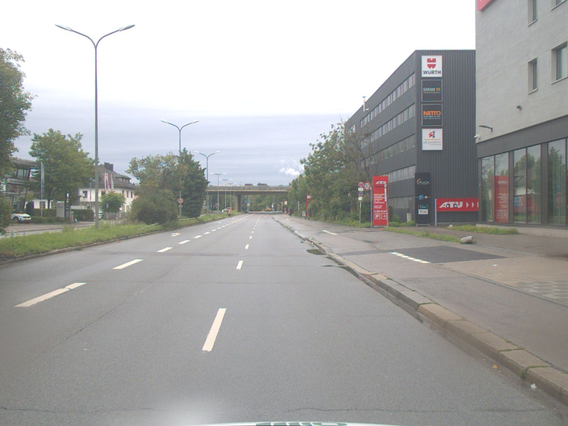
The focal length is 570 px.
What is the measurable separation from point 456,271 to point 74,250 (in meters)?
14.1

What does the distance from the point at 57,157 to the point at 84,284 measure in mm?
63753

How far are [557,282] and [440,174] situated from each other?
32.6 meters

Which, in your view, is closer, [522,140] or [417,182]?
[522,140]

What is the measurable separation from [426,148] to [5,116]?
1283 inches

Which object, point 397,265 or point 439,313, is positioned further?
point 397,265

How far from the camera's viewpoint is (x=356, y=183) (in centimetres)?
5172

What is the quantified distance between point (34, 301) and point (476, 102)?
30631 millimetres

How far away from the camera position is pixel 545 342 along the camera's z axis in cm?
629

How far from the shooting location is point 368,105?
60.8 metres

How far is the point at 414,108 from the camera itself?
139ft

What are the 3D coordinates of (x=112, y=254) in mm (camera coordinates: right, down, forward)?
(-5875, 1353, 19455)

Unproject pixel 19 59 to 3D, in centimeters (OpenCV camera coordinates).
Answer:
(-646, -356, 1384)

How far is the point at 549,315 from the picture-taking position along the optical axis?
7721 millimetres

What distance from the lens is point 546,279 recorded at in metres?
10.9

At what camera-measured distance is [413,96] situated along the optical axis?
142ft

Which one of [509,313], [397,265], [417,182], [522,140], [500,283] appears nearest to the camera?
[509,313]

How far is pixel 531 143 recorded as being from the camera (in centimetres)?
2806

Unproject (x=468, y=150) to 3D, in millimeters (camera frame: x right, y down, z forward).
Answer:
(13517, -4393, 42326)

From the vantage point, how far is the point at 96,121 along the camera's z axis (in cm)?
2939

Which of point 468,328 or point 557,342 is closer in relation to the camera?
point 557,342

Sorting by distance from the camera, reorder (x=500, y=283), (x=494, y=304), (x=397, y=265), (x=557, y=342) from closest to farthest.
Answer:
(x=557, y=342) < (x=494, y=304) < (x=500, y=283) < (x=397, y=265)

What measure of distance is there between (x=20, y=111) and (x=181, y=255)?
267 inches
